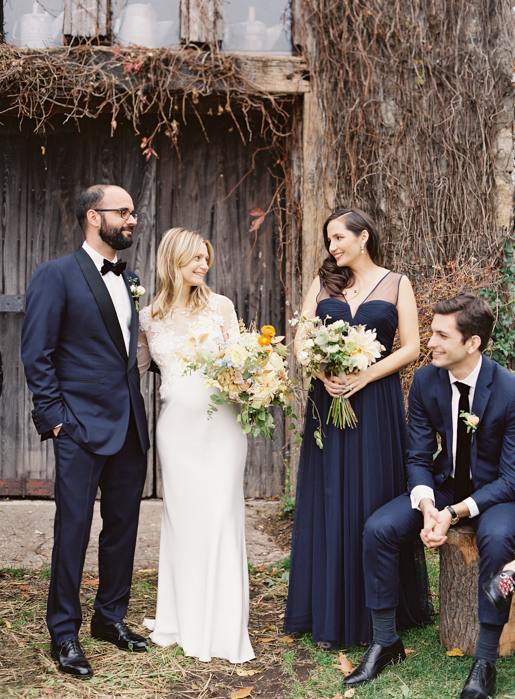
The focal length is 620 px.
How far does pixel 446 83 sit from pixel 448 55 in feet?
0.73

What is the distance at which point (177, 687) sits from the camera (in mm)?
2910

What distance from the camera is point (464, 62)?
16.1 ft

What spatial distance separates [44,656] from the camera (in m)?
3.11

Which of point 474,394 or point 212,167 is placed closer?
point 474,394

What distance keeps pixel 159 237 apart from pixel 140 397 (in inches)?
94.2

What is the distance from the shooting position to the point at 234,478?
3.23m

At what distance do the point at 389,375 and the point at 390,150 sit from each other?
2.36 meters

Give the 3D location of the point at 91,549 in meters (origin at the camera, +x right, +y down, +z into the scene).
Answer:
(-1.25, 1.51, 4.70)

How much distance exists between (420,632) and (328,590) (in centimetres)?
60

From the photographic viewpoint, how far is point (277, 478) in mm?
5457

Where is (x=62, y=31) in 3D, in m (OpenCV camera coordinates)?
(-1.52, -2.48, 4.84)

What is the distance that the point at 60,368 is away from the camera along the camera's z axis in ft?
10.1

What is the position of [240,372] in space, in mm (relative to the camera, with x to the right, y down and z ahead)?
(-82, 109, 3006)

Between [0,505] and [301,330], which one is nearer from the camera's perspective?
[301,330]

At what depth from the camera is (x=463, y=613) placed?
311 cm

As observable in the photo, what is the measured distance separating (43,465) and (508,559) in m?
3.96

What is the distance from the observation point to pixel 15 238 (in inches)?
209

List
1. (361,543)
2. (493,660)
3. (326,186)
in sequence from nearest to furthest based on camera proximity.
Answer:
(493,660) < (361,543) < (326,186)

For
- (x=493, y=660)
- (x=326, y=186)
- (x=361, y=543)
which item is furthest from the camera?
(x=326, y=186)

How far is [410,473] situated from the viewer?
3.18 m

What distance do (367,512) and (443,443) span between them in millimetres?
543
